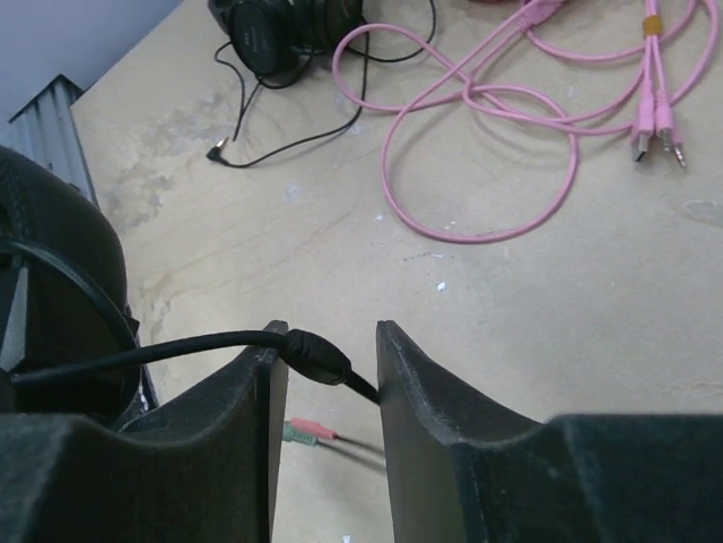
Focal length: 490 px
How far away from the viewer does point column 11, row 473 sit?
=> 31mm
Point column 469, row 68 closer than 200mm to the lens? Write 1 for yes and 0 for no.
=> 0
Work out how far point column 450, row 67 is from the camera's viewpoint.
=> 364mm
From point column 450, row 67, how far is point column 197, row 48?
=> 303mm
